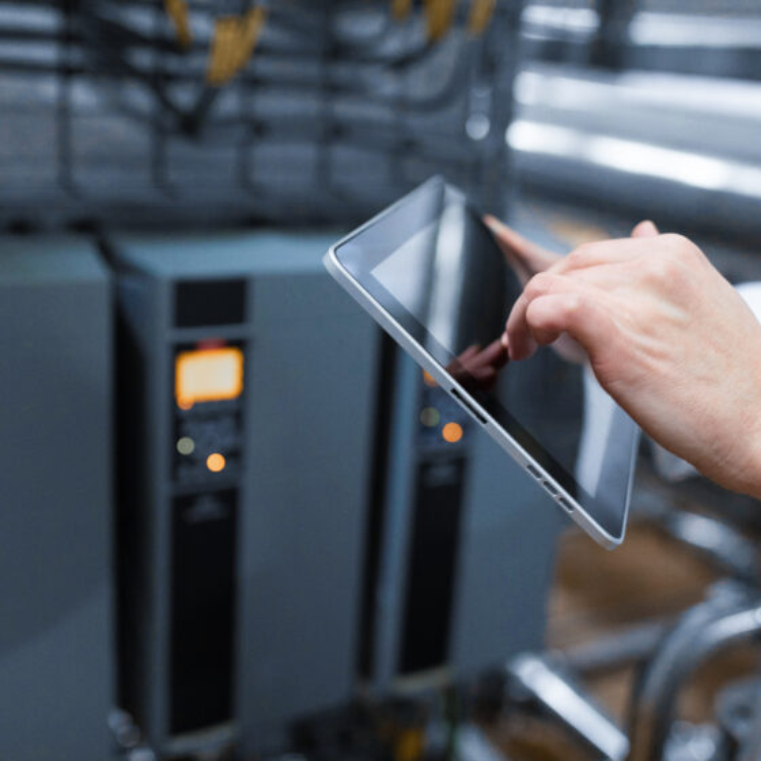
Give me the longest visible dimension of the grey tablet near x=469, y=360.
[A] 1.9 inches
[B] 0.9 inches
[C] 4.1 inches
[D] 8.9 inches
D
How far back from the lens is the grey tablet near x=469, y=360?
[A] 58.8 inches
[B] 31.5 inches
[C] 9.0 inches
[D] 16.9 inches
B
